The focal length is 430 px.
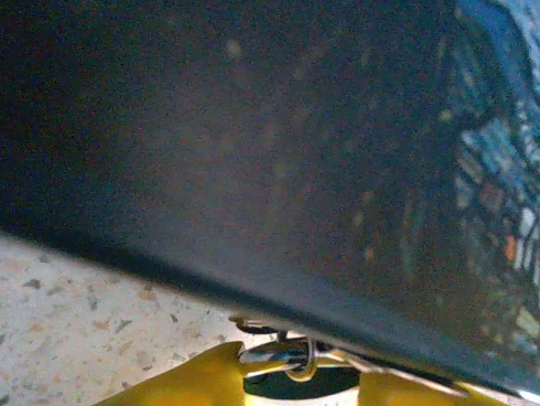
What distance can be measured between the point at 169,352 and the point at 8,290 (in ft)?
0.122

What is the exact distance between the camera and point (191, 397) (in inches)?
2.77

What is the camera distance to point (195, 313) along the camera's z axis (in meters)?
0.106

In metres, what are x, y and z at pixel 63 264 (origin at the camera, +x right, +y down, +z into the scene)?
(-0.041, 0.012, 0.087)

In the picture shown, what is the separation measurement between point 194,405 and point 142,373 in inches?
1.25

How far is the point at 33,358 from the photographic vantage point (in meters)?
0.084

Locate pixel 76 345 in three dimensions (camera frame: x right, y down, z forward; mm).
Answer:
(-39, 29, 89)

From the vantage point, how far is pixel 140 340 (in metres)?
0.097

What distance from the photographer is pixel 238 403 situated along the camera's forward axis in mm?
67

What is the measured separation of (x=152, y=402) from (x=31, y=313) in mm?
33

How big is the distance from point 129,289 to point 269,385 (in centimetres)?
3.7

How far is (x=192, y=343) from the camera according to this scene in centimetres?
10.6

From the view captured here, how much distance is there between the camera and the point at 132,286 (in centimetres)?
9.7

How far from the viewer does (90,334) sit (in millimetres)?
91

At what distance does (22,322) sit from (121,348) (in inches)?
0.81

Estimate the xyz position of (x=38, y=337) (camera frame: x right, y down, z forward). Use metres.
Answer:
(-0.045, 0.026, 0.084)

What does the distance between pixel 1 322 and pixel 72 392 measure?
20 millimetres

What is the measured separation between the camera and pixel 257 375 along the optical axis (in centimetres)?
7.5
